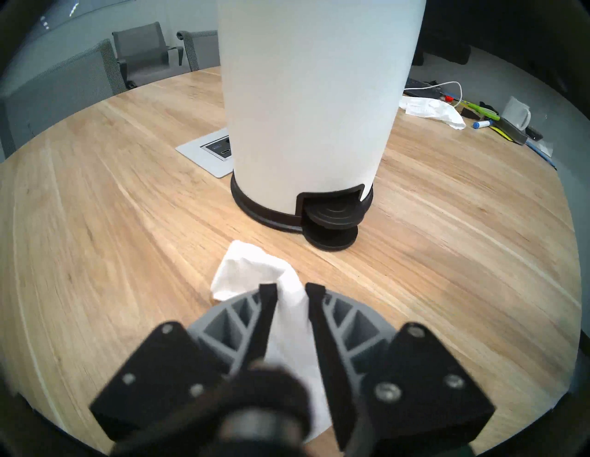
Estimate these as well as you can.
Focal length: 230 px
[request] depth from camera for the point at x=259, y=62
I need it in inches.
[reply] The estimated depth of the point at x=259, y=62 from the camera is 5.5 in.
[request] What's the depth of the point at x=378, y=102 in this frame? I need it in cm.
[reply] The distance from the camera to the point at x=378, y=102 is 15.7 cm.
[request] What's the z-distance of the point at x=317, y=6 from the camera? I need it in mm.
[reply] Along the camera's viewing axis, the point at x=317, y=6 is 105 mm out.
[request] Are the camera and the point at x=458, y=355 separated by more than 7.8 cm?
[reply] yes
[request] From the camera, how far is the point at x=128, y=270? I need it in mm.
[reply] The z-distance from the camera to the point at x=128, y=270 is 191 mm.
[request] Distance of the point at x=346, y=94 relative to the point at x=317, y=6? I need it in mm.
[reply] As the crow flies, the point at x=317, y=6 to the point at x=346, y=94 is 56 mm.
